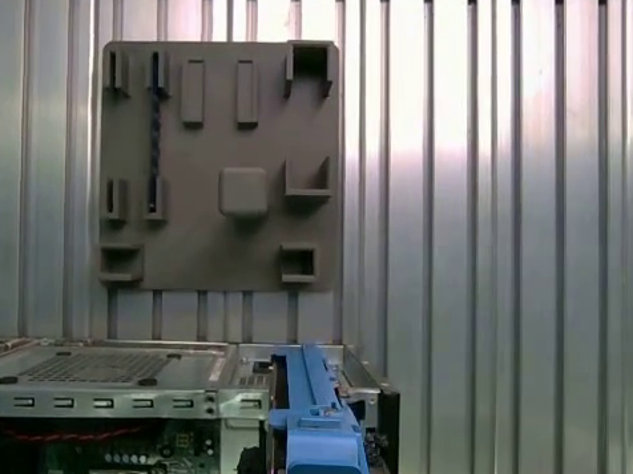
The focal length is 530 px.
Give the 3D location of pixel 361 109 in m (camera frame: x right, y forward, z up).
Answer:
(0.039, 0.476, 0.113)

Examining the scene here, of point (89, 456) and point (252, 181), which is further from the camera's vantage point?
point (89, 456)

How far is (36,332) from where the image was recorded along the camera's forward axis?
439mm

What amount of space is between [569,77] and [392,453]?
1.246 feet

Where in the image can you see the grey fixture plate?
(220, 166)

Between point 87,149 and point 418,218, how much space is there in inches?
11.75

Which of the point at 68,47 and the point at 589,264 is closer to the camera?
the point at 68,47

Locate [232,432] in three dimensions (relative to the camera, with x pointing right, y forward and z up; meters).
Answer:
(-0.049, 0.300, -0.114)

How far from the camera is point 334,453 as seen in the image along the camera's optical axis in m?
0.121

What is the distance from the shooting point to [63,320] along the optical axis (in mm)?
442

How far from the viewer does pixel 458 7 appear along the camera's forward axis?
0.488 m

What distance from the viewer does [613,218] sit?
0.491 metres

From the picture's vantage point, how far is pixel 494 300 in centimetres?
47.8

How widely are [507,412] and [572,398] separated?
6.0cm

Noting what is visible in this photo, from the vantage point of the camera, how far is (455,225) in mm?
478

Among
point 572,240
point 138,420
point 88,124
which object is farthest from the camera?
point 572,240

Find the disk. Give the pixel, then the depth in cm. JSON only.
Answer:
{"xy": [317, 445], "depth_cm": 12.3}

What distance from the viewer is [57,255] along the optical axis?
444mm

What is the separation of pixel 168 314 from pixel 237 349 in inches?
2.72
